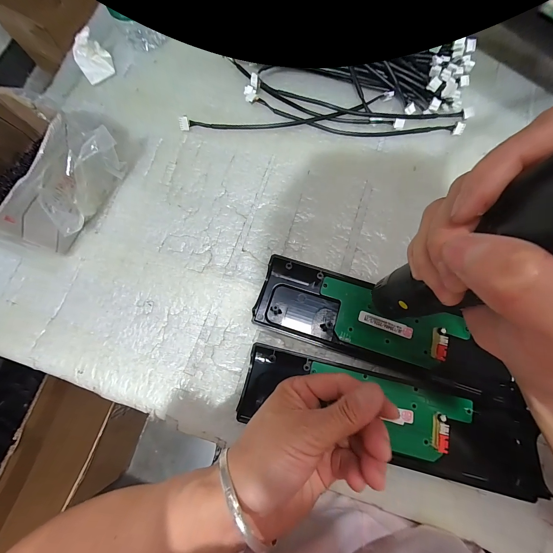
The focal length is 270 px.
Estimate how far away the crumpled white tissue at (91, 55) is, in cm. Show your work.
Opposite edges: (77, 33), (107, 78)
Actual span ≈ 6.7 cm
Span in pixels = √((107 - 77)² + (78 - 33)²) = 54 px
Depth = focal length × actual span / span in pixels = 270 × 6.7 / 54 = 33.5 cm
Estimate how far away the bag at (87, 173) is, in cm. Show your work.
Opposite edges: (105, 125), (57, 231)
Actual span ≈ 11.5 cm
Span in pixels = √((105 - 57)² + (231 - 125)²) = 116 px
Depth = focal length × actual span / span in pixels = 270 × 11.5 / 116 = 26.8 cm
